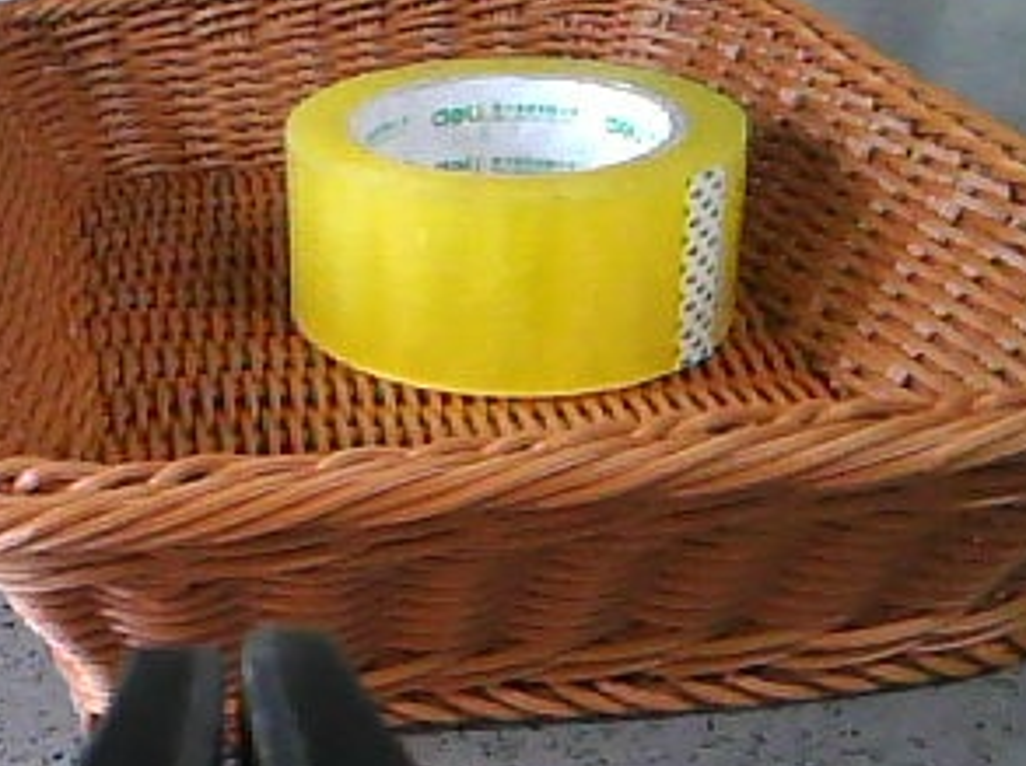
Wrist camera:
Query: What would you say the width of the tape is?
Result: 4.3 inches.
